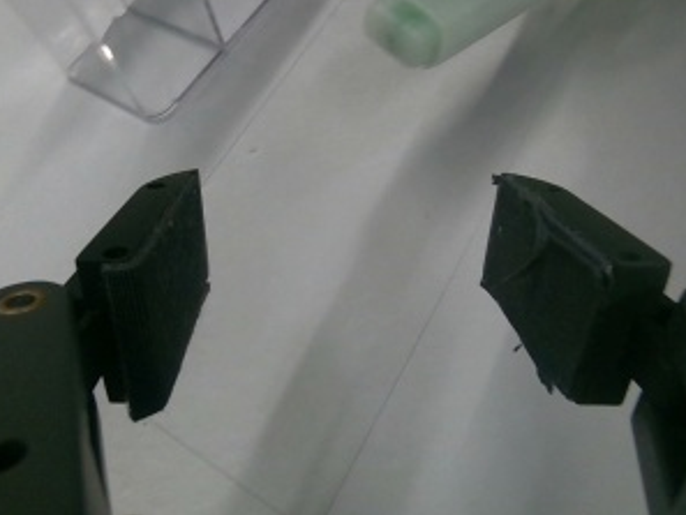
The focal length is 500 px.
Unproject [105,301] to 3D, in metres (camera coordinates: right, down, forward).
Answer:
(-0.037, 0.007, 0.076)

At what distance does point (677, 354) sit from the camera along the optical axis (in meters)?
0.072

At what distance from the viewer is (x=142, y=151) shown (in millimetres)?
189

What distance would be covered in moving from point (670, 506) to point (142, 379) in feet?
0.256

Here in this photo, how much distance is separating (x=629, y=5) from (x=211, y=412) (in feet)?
0.685

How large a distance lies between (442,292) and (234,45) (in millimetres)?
133

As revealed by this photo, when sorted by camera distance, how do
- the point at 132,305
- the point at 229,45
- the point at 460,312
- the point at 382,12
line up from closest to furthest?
the point at 132,305 < the point at 382,12 < the point at 460,312 < the point at 229,45

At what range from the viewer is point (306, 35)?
0.664 feet

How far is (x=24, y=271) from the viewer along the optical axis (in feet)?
0.567

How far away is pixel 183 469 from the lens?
0.467 feet

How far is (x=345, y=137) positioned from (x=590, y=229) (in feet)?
0.365

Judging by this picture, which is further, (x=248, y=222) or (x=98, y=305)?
(x=248, y=222)

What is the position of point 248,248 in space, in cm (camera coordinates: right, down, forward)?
(-3.2, -0.3, 16.9)

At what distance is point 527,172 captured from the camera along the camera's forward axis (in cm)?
17.0

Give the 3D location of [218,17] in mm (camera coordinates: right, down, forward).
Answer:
(-53, -103, 210)

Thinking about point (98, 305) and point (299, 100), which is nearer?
point (98, 305)

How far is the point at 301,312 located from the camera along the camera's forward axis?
0.520ft

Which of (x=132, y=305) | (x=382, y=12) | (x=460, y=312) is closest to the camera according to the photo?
(x=132, y=305)

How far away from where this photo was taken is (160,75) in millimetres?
200

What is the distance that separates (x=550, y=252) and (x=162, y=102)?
6.38 inches

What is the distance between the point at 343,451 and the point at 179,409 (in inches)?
2.01

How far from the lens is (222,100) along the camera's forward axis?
19.4cm

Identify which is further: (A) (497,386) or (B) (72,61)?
(B) (72,61)
